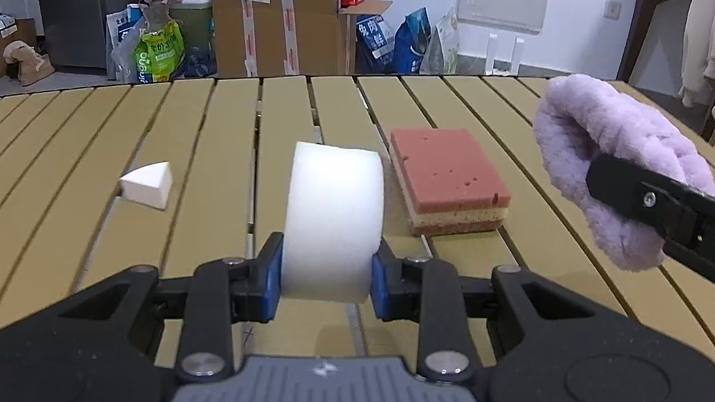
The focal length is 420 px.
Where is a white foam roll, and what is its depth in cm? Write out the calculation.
Position in the image: (336, 186)
Endpoints: (325, 299), (342, 149)
Apparent size = √((342 − 325)² + (299 − 149)²) = 151 px
Actual size ≈ 5.0 cm
Distance from the camera = focal length × actual size ÷ apparent size = 420 × 5.0 ÷ 151 = 13.9 cm
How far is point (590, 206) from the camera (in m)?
0.162
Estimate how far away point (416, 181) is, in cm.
28.3
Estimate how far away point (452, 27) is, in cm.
180.3
